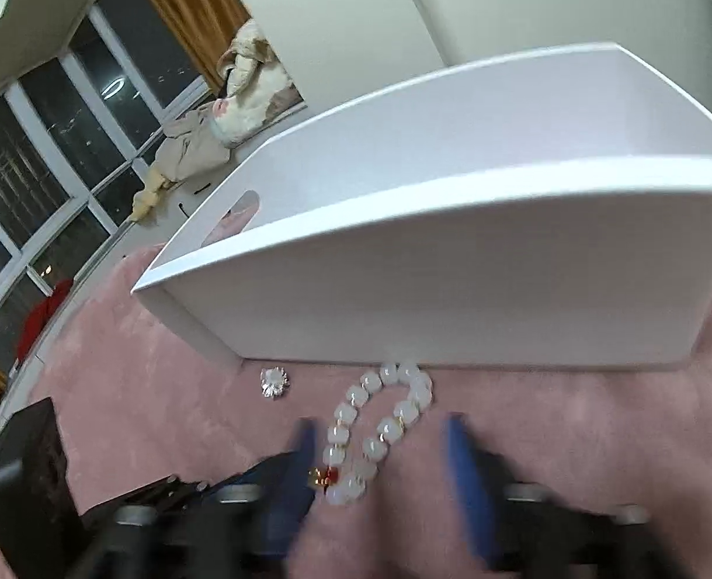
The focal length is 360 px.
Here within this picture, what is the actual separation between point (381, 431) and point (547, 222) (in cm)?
12.1

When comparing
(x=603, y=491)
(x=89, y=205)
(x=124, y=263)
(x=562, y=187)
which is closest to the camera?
(x=562, y=187)

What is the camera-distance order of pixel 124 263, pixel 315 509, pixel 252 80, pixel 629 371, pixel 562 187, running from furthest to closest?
pixel 252 80 → pixel 124 263 → pixel 315 509 → pixel 629 371 → pixel 562 187

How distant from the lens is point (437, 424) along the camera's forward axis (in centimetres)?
14.5

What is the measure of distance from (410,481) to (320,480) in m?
0.046

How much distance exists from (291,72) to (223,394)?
878 mm

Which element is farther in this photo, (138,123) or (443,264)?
(138,123)

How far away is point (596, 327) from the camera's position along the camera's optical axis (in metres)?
0.092

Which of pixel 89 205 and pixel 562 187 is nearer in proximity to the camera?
pixel 562 187

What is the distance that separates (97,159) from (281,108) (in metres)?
2.000

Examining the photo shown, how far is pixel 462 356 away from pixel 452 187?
0.083 m

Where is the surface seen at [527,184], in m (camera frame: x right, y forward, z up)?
(0.035, 0.066, 0.022)

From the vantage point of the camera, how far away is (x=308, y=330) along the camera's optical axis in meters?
0.162

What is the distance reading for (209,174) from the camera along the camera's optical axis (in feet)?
5.002

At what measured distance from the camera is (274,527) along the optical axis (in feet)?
0.215

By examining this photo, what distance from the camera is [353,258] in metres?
0.106

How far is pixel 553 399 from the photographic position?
0.418 ft

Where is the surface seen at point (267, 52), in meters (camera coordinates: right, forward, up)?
(-0.318, 1.032, 0.836)

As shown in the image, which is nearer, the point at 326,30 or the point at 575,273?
the point at 575,273

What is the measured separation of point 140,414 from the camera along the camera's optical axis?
287 mm

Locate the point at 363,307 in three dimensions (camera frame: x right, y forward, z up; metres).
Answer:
(0.003, 0.128, -0.006)

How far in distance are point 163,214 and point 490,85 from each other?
79.20 inches

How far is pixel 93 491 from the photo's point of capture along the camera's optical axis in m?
0.246
